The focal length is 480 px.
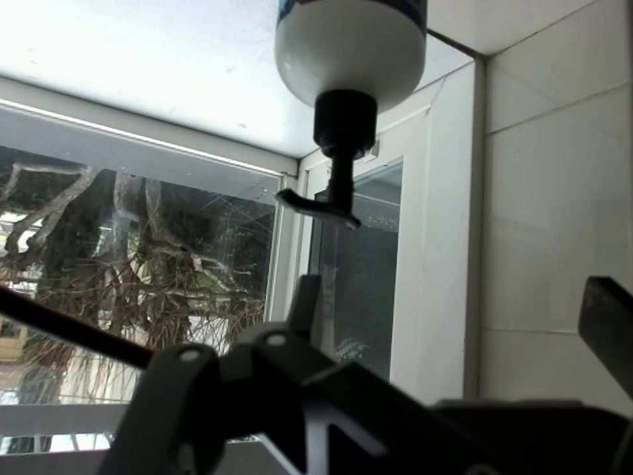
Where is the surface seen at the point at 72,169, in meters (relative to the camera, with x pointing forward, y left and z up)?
(0.572, 0.273, 0.076)

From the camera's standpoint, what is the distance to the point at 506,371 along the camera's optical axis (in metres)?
0.318

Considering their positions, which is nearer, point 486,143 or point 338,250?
point 486,143

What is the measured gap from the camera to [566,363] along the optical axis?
0.921ft

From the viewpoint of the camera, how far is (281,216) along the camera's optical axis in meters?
0.660

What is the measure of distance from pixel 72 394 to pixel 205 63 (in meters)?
0.327

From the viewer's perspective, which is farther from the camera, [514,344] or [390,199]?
[390,199]

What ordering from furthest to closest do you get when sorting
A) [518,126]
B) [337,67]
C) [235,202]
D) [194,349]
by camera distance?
[235,202], [518,126], [337,67], [194,349]

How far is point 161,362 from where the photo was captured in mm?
108

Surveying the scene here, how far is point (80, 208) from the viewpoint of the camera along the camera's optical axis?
571 mm

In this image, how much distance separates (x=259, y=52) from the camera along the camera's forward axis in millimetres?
407

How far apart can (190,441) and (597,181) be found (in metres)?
0.282

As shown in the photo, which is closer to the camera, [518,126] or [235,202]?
[518,126]

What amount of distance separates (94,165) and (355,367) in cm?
56.2

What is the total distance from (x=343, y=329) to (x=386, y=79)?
15.21 inches

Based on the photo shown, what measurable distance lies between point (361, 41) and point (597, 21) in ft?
0.692

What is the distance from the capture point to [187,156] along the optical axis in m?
0.616

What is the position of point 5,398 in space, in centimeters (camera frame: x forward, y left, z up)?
(44.7, 27.0, -14.1)

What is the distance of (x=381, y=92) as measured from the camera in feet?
0.651

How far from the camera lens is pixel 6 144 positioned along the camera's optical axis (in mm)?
544

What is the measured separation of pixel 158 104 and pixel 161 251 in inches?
6.88

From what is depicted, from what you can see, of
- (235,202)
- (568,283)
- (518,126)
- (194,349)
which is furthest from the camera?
(235,202)

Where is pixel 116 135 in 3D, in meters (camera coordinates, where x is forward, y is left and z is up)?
(0.574, 0.226, 0.116)
